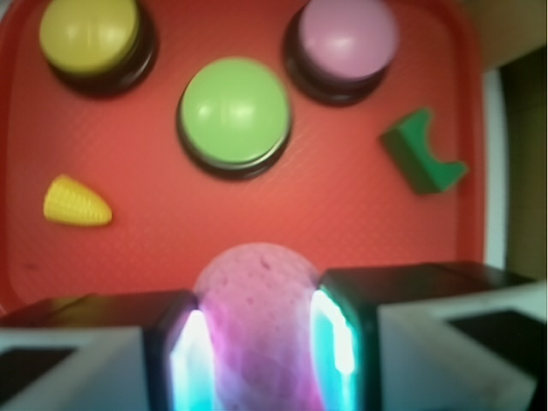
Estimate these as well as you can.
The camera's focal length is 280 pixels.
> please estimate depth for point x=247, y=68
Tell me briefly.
It's 8 inches away.
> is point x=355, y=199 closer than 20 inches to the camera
yes
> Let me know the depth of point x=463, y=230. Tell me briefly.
It's roughly 10 inches from the lens.
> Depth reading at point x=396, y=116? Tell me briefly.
10 inches, roughly.
